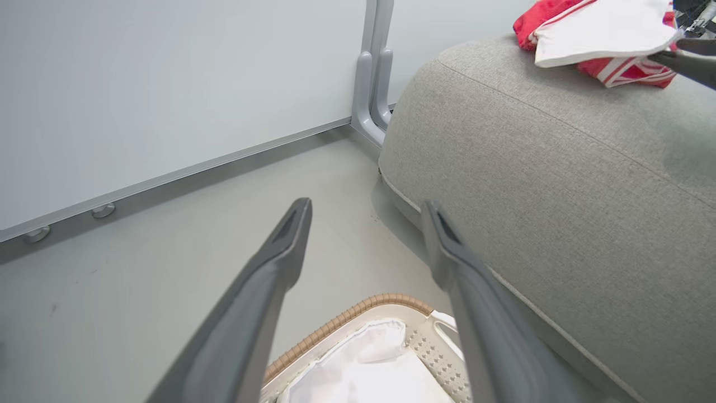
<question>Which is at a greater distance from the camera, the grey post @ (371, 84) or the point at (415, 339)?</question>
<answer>grey post @ (371, 84)</answer>
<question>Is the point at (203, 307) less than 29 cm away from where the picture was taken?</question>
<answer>No</answer>
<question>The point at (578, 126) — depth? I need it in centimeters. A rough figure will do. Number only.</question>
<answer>29</answer>
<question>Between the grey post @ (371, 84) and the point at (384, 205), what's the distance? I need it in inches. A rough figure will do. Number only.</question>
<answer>12</answer>
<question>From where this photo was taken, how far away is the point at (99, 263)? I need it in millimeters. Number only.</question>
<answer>451</answer>
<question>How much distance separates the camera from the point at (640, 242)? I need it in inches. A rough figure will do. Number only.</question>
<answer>10</answer>
